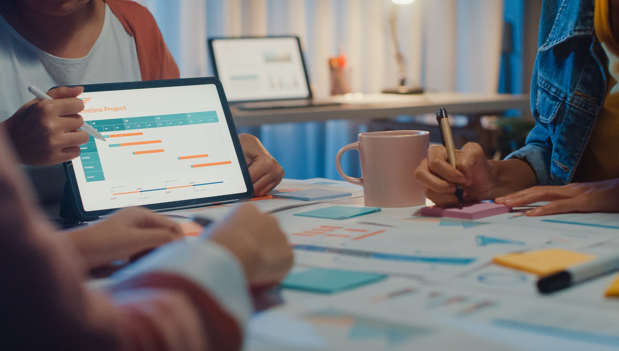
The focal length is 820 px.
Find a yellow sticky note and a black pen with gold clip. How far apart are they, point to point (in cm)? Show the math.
Yellow sticky note: pixel (543, 260), depth: about 74.7 cm
Black pen with gold clip: pixel (448, 145), depth: about 96.7 cm
Gap across the image: about 12.1 cm
Depth gap = 96.7 - 74.7 = 22.0 cm
Straight-line distance = sqrt(gap across the image^2 + depth gap^2) = sqrt(12.1^2 + 22.0^2) = 25.1 cm
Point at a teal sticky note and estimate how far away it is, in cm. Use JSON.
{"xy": [328, 280], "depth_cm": 72.4}
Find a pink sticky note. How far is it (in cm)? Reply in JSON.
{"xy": [467, 211], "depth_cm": 92.2}
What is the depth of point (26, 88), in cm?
120.8
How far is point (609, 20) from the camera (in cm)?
105.4
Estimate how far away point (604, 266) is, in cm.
72.4
